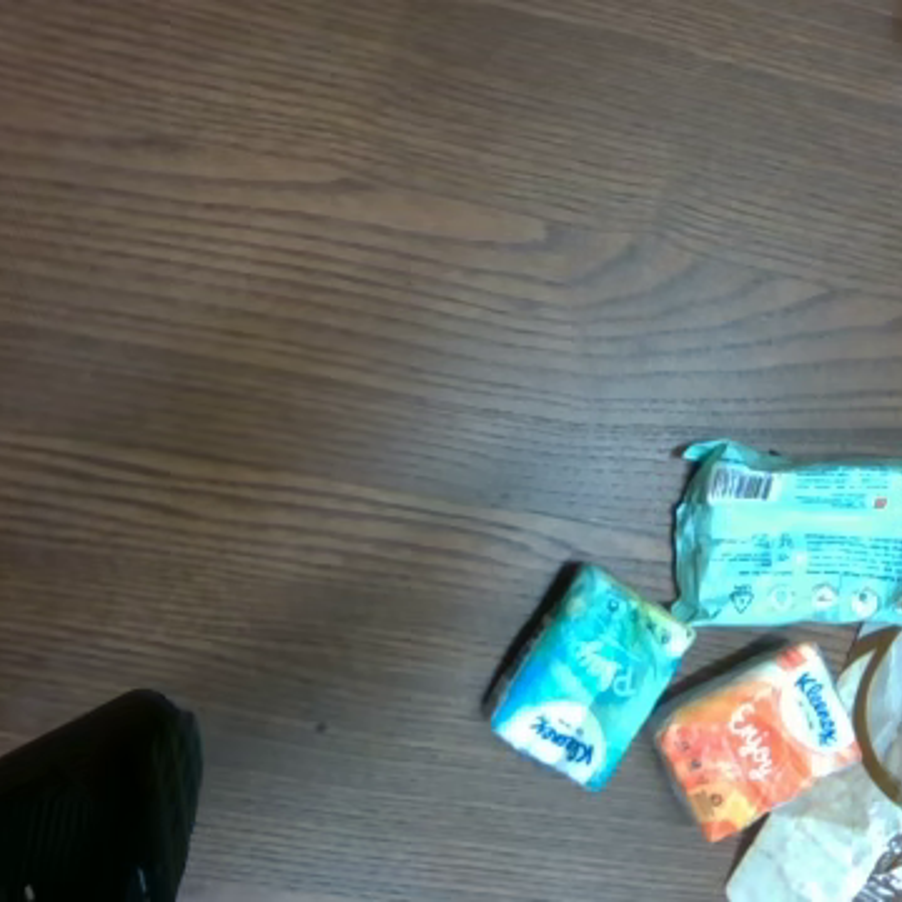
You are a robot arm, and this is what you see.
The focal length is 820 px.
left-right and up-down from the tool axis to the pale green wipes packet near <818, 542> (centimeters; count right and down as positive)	(9.9, 10.6)
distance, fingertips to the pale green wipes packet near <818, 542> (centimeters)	25.6
